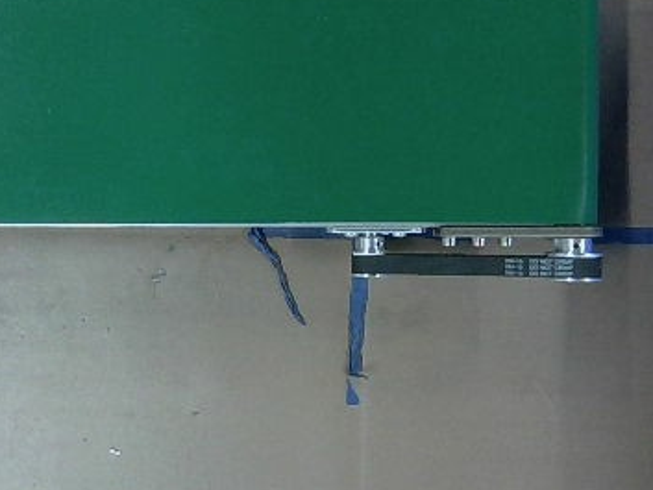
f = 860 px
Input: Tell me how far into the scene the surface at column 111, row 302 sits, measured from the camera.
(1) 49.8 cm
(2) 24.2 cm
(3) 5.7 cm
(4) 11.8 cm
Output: 1
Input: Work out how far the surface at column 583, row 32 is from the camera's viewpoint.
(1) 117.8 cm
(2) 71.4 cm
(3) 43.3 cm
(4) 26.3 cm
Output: 3
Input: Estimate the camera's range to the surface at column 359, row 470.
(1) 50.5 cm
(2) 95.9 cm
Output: 1
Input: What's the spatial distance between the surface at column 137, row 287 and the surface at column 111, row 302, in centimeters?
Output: 1.8 cm
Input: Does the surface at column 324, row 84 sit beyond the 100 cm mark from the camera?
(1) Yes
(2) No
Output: 2
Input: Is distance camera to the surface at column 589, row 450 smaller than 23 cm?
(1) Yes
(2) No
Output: 2
